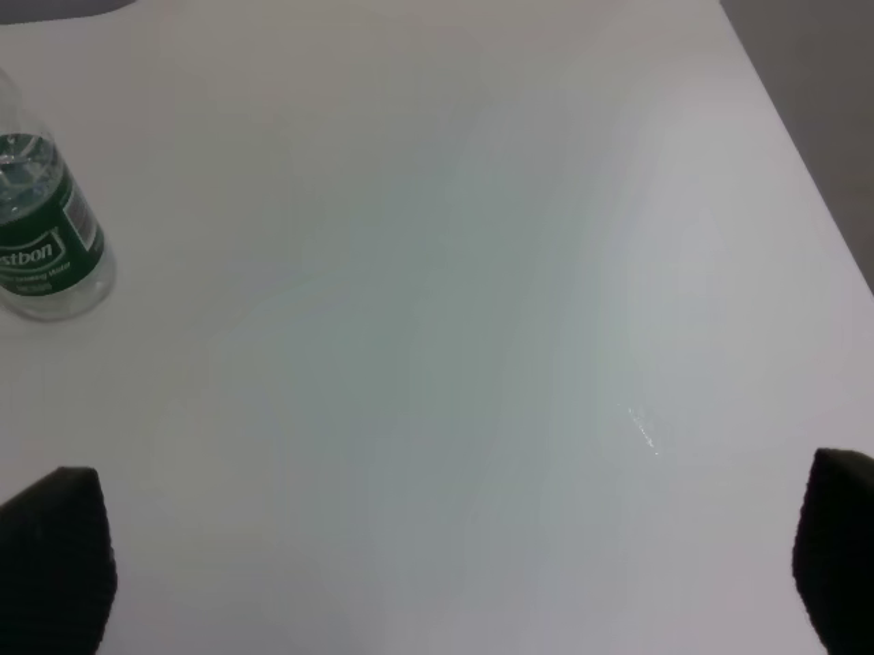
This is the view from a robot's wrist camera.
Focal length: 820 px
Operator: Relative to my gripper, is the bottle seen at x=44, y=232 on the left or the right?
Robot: Left
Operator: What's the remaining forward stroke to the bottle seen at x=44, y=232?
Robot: Approx. 242 mm
